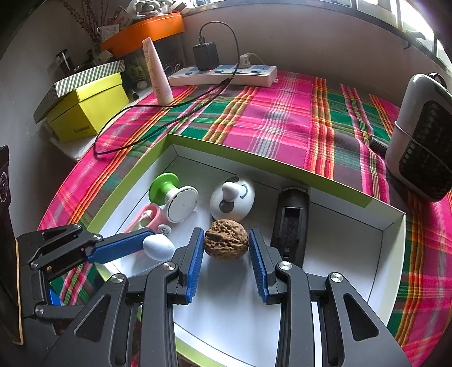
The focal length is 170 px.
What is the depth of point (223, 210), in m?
0.13
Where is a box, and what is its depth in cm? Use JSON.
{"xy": [355, 232], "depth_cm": 11.4}
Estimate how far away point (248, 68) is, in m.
0.30
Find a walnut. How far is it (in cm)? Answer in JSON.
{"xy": [226, 237], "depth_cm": 10.5}
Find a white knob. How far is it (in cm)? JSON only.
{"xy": [231, 190], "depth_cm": 12.9}
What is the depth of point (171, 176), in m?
0.15
